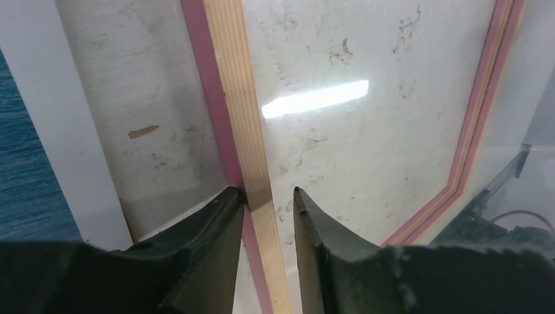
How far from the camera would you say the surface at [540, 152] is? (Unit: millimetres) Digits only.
644
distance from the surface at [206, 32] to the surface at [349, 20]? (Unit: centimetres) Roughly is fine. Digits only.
10
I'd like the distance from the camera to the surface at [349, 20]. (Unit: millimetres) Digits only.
167
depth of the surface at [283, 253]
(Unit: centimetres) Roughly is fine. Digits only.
22
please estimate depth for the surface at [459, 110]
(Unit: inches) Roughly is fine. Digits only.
13
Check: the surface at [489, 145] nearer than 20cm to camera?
No.
